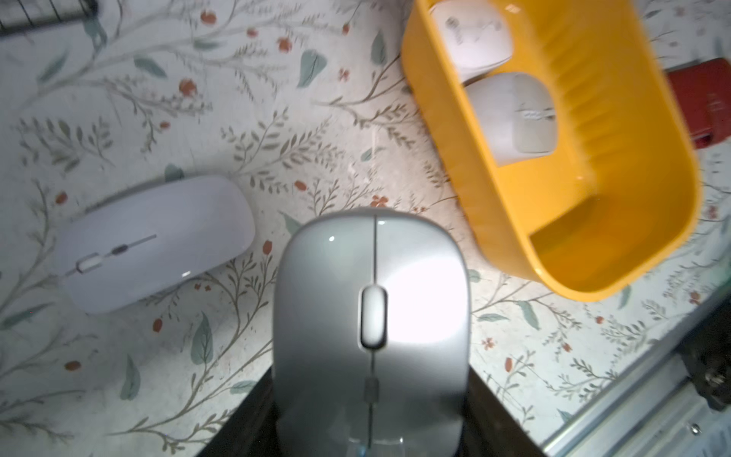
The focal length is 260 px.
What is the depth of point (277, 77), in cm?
19.7
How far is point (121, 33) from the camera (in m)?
0.177
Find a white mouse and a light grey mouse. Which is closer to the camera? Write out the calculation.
White mouse: pixel (161, 235), depth ~ 15.2 cm
Light grey mouse: pixel (371, 292), depth ~ 6.4 cm
Compare the depths: 6.4 < 15.2
Answer: light grey mouse
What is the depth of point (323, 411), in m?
0.066
